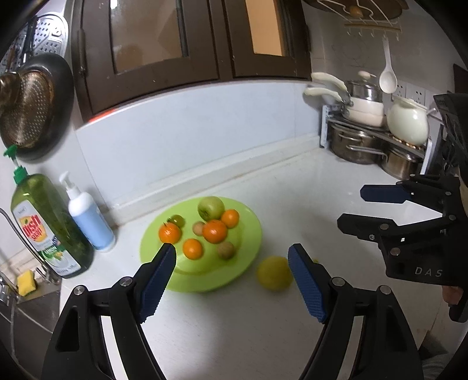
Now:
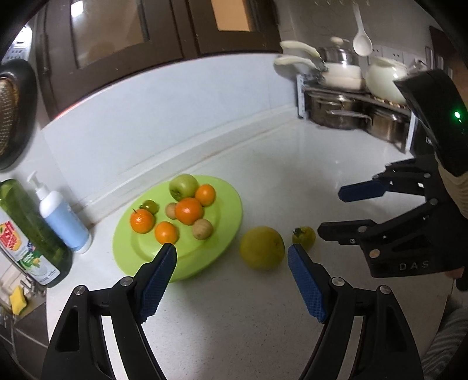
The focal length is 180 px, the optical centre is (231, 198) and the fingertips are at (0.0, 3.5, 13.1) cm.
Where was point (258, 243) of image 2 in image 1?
[274, 270]
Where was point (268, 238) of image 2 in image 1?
[283, 267]
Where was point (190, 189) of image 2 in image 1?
[217, 211]
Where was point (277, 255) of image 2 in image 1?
[288, 280]
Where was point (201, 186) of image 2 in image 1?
[227, 211]
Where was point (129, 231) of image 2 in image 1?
[156, 241]
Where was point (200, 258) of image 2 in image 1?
[220, 275]
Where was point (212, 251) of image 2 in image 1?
[231, 269]
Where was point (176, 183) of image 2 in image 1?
[205, 204]
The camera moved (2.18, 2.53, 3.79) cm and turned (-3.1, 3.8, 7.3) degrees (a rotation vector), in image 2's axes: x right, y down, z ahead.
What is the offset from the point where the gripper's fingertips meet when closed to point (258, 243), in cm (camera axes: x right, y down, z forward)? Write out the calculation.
Same point in image 1: (274, 270)
Lens distortion: too large to triangulate
Depth: about 17.7 cm
Right of the camera: about 2.7 cm
Down from the camera: about 4.6 cm
From the fingertips = (right, down, depth) - fingertips = (2.7, 4.6, 17.7) - (0.0, 3.5, 13.1) = (2.7, 1.1, 4.6) cm
Is that point where the fingertips would close? no
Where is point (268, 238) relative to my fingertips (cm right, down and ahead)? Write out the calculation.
Same point in image 1: (283, 267)
Lens distortion: too large to triangulate
Depth: about 17.9 cm
Right of the camera = (x - centre x) * depth / focal length = (268 - 231) * 17.9 / 180 = 3.7 cm
Down from the camera = (y - centre y) * depth / focal length = (238 - 198) * 17.9 / 180 = 4.0 cm
From the fingertips = (right, down, depth) - fingertips = (3.7, 4.0, 17.9) - (0.0, 3.5, 13.1) = (3.7, 0.5, 4.8) cm
Is that point where the fingertips would close? no
